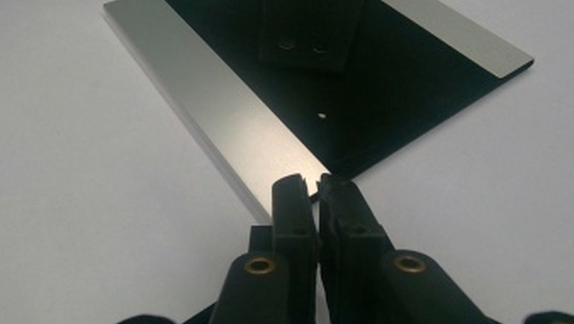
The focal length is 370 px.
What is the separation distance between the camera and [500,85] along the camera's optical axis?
0.183m

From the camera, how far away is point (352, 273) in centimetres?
7.2

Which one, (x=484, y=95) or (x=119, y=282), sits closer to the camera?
(x=119, y=282)

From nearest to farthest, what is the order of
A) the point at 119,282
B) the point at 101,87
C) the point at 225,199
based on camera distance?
the point at 119,282, the point at 225,199, the point at 101,87

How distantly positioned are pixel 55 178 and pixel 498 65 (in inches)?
8.22

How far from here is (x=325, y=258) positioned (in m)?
0.081

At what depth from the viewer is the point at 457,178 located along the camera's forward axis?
0.148 m

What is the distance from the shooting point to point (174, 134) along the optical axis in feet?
0.498

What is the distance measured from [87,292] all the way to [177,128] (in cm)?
7.1

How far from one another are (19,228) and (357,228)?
4.64 inches

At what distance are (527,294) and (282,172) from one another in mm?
92

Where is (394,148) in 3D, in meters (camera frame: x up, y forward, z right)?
(0.005, 0.153, 0.044)

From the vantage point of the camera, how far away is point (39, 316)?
0.107 meters

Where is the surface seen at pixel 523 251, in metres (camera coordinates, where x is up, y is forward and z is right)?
(-0.032, 0.130, 0.084)

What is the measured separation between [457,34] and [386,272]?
0.182m

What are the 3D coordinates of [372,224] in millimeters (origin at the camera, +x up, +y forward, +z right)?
(-13, 75, 17)

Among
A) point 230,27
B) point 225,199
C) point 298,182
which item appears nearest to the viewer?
point 298,182

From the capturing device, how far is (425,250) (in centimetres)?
12.8

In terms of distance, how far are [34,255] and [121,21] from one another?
0.129 metres

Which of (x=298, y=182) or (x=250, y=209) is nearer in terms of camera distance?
(x=298, y=182)

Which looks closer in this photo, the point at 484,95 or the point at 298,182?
the point at 298,182

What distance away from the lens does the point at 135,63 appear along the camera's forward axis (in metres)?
0.176

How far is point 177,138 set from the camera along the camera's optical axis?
0.495ft
